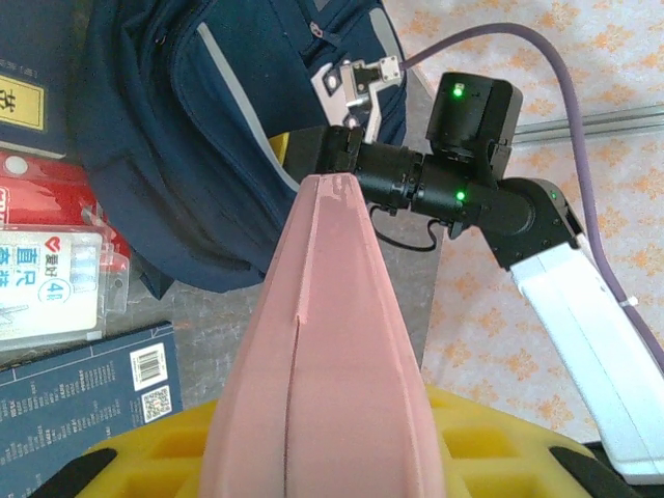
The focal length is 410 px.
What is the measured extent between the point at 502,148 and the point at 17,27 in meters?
0.367

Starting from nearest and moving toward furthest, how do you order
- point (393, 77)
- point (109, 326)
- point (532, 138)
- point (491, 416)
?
1. point (491, 416)
2. point (109, 326)
3. point (393, 77)
4. point (532, 138)

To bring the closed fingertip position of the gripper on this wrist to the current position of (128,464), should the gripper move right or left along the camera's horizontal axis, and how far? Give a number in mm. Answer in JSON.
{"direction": "left", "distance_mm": 31}

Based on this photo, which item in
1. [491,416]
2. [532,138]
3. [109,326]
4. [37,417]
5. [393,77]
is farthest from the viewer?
[532,138]

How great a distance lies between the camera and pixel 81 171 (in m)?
0.305

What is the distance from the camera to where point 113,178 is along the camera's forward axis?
30.1 cm

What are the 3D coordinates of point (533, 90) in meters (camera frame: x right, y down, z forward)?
(0.394, -0.303, 0.770)

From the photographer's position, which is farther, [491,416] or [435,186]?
[435,186]

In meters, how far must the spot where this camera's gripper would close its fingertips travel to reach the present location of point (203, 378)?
0.344

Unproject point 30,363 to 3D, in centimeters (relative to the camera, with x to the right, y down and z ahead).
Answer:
(-20.7, 7.9, 28.3)

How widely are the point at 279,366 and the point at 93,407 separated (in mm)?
321

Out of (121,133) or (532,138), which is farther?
(532,138)

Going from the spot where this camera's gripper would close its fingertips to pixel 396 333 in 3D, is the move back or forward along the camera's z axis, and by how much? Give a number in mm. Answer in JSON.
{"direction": "back", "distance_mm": 21}

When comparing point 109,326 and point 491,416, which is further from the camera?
point 109,326

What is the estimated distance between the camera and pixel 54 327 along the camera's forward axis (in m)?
0.294

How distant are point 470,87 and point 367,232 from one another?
10.76 inches

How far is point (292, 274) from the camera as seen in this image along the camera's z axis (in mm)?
90

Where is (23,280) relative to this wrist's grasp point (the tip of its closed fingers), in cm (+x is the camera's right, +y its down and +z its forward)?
(-20.6, -1.4, 17.9)

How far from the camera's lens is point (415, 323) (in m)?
0.759

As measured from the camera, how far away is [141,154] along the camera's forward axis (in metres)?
0.304

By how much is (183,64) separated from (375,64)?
0.553 ft

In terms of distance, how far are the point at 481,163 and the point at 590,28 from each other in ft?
1.575

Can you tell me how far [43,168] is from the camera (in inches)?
11.24

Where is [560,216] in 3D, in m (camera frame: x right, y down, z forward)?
(0.178, -0.026, 0.308)

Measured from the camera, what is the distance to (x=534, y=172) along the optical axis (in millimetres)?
855

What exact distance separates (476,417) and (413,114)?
0.726 metres

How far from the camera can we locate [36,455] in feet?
0.936
